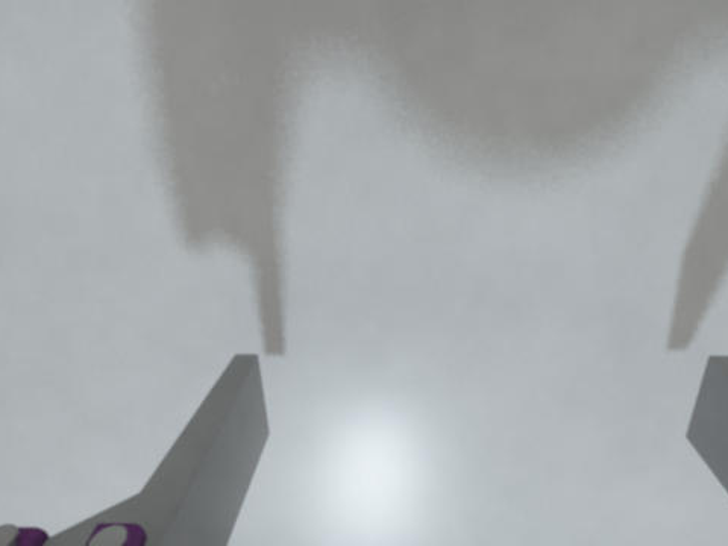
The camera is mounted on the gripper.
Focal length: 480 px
Q1. From where this photo was taken, how far away is the tray seen at (384, 255), in m? Reply in plain English.
A1. Roughly 0.124 m from the viewpoint.

Q2. Could you estimate how far the point at (407, 533) is from the camera, in m? Reply in plain English.
A2. Maybe 0.146 m.

Q3. Quick one: depth of the point at (646, 407), in m? Reply in plain English.
A3. Looks like 0.129 m.

Q4. If you stretched a string from the point at (338, 516) straight to the tray seen at (384, 255), how long would it be, in m? Reply in plain English.
A4. About 0.082 m.

Q5. Please report the distance between the lens and the point at (423, 338). I need it in m. Reply in plain English.
A5. Approximately 0.129 m.

